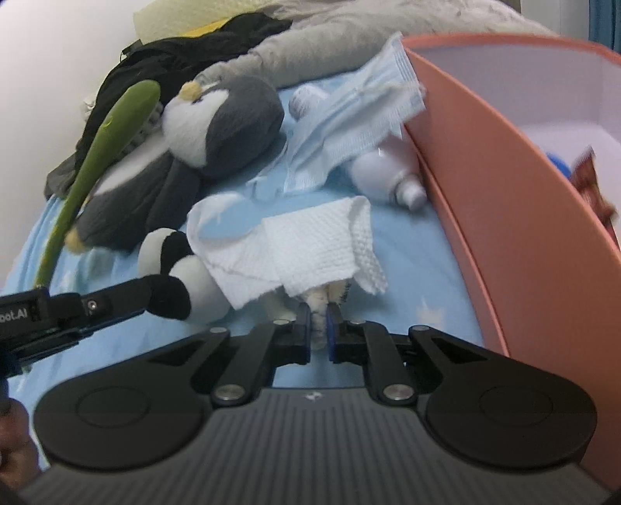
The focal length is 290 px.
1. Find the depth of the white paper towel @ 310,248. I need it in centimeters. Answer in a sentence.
Along the camera's viewing axis, the white paper towel @ 310,248 is 14.6cm out.
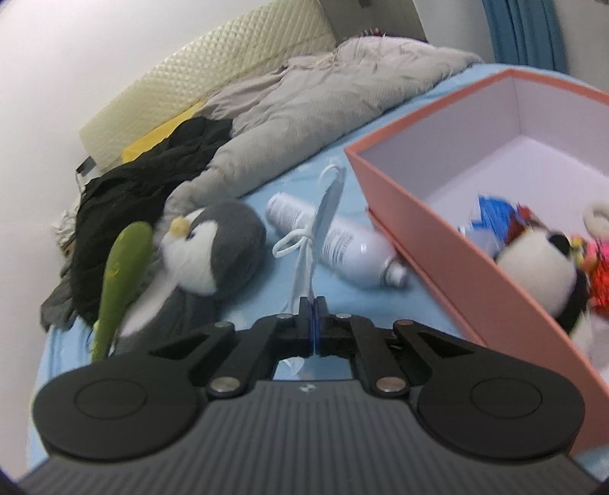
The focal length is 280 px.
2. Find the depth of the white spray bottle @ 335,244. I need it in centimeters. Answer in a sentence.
Along the camera's viewing axis, the white spray bottle @ 335,244 is 28.7cm out.
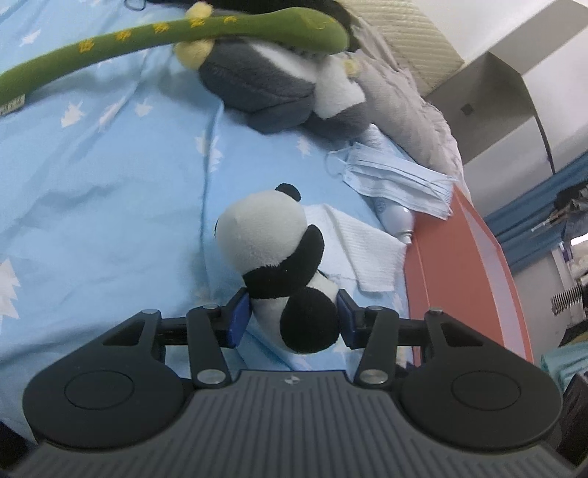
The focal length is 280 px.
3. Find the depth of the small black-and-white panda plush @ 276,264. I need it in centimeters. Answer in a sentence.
Along the camera's viewing axis, the small black-and-white panda plush @ 276,264 is 14.1cm out.
